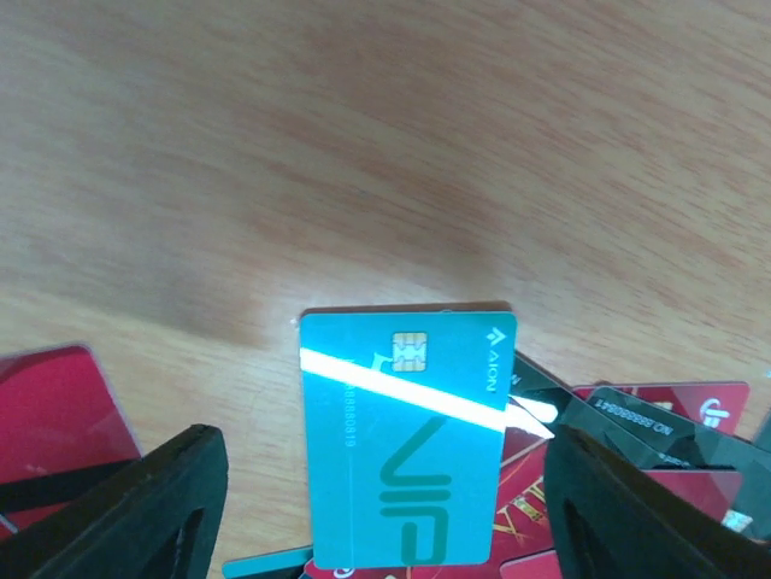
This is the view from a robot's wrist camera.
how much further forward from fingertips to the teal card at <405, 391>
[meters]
0.029 meters
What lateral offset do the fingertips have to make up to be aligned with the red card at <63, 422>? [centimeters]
8.5 centimeters to the left
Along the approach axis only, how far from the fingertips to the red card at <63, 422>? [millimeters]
23 millimeters
